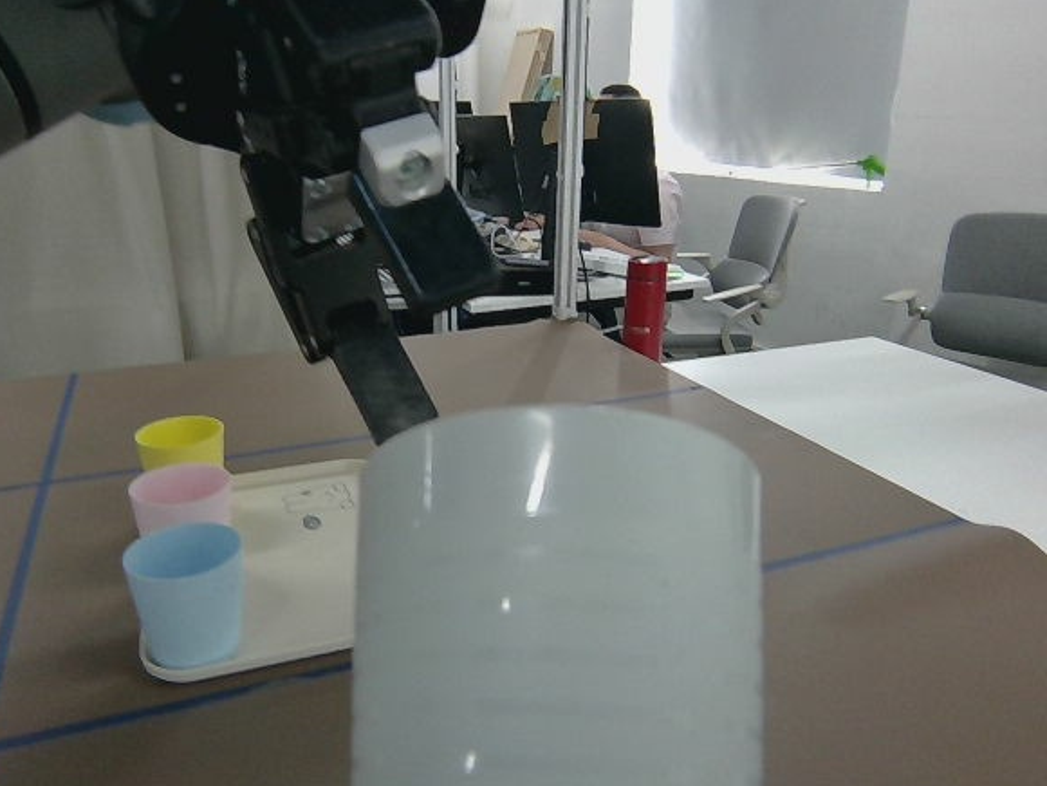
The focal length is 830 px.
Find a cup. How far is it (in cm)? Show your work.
Location: (206, 633)
Endpoints: (183, 524), (183, 667)
Apparent size = 667 - 524 = 143 px
Actual size: about 9.7 cm
Depth = focal length * actual size / apparent size = 830 * 9.7 / 143 = 56.3 cm
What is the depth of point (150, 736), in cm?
51.3
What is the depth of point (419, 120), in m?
0.265
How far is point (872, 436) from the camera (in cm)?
120.8
